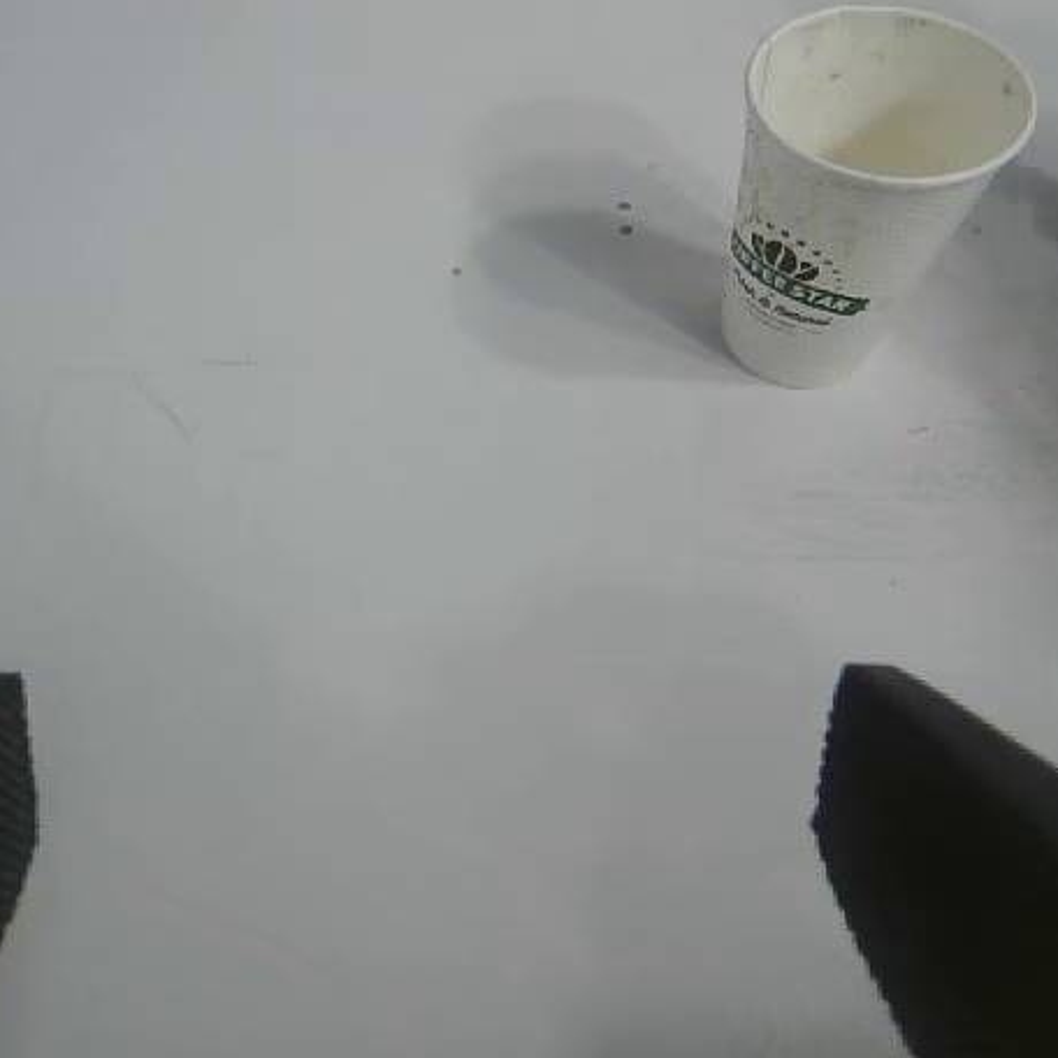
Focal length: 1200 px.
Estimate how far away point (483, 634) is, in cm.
39.1
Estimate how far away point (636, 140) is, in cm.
52.5
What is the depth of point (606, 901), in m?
0.344
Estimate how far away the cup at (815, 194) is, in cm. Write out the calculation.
Physical span ~ 12.3 cm
Endpoints: (721, 322), (946, 20)
Span in pixels = sqrt((946 - 721)**2 + (322 - 20)**2) = 377 px
Distance from the camera = focal length * physical span / span in pixels = 1200 * 12.3 / 377 = 39.2 cm
